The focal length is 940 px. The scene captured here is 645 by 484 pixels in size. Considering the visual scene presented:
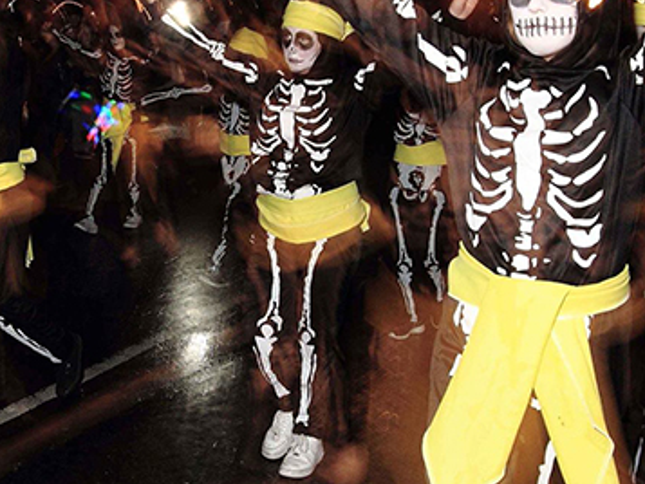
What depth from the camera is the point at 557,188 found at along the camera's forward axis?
266 centimetres

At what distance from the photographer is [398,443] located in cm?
481

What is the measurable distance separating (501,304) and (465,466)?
461 mm

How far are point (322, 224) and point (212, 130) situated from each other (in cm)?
1213

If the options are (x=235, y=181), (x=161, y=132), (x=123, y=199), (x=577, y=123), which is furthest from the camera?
(x=161, y=132)

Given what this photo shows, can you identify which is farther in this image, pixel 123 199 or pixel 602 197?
pixel 123 199

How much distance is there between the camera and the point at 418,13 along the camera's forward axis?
2768mm

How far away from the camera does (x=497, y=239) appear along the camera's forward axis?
2739 mm

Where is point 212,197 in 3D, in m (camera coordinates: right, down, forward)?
(-1.37, -0.55, 11.51)

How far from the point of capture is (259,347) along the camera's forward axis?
4.43 meters

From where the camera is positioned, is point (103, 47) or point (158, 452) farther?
point (103, 47)

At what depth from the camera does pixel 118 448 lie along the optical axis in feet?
15.3

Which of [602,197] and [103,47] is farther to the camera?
[103,47]

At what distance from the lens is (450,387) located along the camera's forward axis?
273 cm

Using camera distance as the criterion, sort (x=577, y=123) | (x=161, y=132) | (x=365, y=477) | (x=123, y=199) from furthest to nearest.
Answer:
(x=161, y=132), (x=123, y=199), (x=365, y=477), (x=577, y=123)

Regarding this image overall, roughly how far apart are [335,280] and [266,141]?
2.30ft

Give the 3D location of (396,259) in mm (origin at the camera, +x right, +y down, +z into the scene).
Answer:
(528, 120, 6808)

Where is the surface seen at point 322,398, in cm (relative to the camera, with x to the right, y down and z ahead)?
(0, 72, 438)

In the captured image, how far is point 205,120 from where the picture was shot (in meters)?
16.1

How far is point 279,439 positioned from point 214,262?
3.56 meters

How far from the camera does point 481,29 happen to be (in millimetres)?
5047

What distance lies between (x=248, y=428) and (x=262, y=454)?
0.18m

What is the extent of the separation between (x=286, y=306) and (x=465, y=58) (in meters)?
1.83
